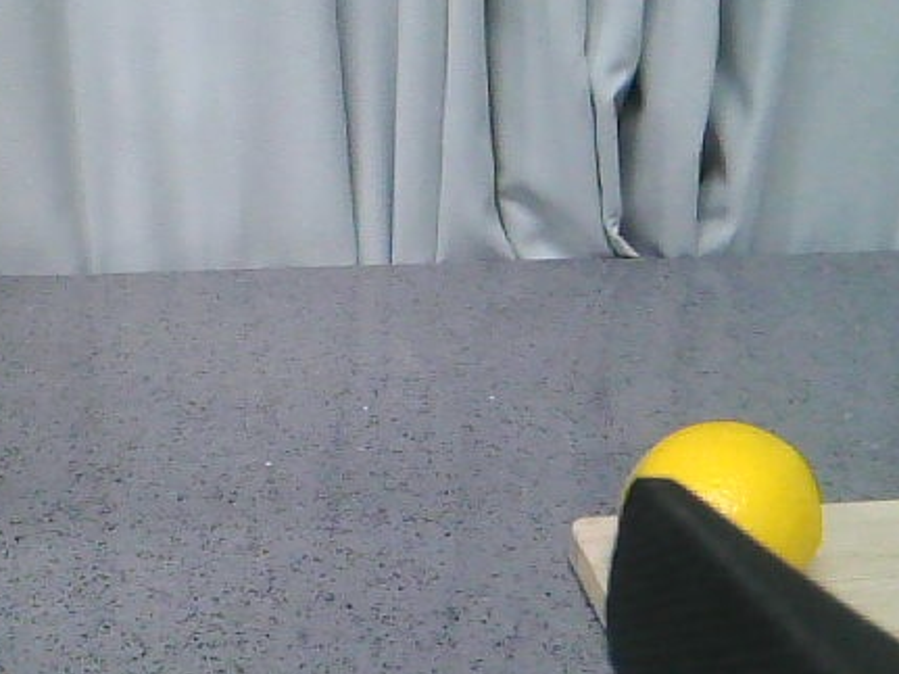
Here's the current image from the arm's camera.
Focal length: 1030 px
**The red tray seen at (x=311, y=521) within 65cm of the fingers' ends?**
I can't answer that: there isn't a red tray in the photo.

**Check whether the camera can see a lemon.**
Yes.

